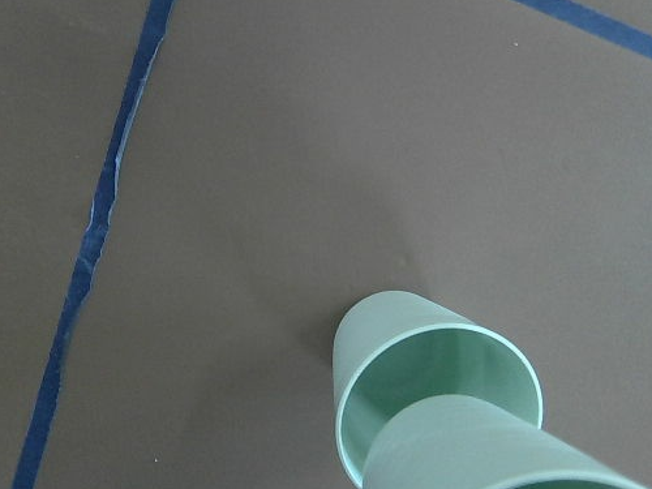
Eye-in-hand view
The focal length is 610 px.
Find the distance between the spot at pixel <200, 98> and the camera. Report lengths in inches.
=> 10.4
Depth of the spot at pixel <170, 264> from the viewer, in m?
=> 0.275
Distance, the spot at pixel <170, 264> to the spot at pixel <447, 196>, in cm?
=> 13.3
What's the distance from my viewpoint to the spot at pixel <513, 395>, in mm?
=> 249
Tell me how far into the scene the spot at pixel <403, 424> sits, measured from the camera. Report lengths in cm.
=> 18.8
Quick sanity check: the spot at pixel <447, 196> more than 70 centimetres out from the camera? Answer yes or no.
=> no
